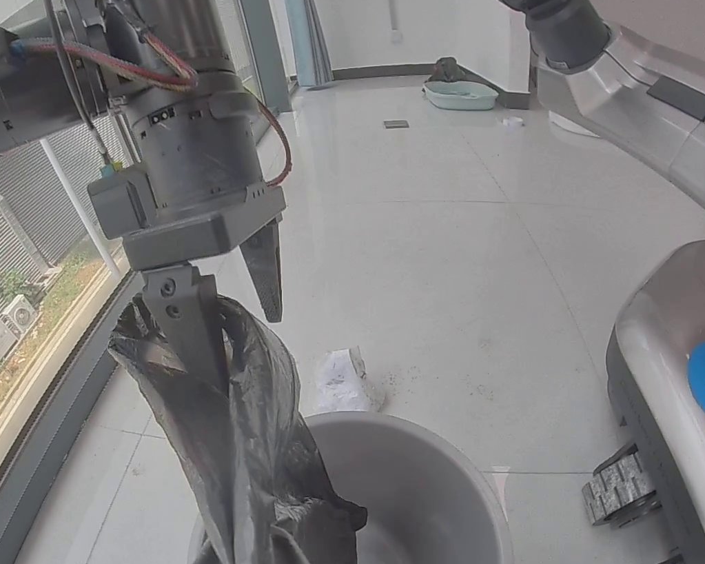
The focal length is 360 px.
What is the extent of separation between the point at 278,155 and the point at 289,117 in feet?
2.175

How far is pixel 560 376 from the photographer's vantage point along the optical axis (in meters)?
0.606

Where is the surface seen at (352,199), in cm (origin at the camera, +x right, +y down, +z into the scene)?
(0.5, -25.4, 114.1)

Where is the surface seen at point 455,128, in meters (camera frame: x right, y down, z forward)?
(0.501, -0.713, 1.700)

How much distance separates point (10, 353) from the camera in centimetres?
42.2

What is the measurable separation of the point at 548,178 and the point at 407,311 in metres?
0.894

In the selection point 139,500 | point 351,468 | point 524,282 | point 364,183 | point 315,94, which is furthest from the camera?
point 315,94

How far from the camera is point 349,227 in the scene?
1.005 metres

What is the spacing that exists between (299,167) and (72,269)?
976 millimetres

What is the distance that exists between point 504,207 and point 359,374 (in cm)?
78.6

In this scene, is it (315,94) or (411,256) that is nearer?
(411,256)

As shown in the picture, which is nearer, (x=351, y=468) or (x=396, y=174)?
(x=351, y=468)

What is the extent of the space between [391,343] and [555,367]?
0.302 metres

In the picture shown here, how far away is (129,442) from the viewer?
48.9 centimetres

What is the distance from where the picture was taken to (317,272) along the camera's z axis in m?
0.851

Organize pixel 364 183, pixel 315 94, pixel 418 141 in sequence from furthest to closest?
pixel 315 94
pixel 418 141
pixel 364 183

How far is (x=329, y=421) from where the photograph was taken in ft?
0.931

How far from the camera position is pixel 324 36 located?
2806mm

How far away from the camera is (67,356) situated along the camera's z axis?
56.3 centimetres

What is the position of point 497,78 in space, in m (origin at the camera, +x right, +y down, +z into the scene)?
(0.917, -1.215, 2.090)

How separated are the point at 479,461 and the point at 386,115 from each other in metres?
1.827

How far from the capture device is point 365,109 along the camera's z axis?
2.085 m

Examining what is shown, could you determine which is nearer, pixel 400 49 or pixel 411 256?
pixel 411 256
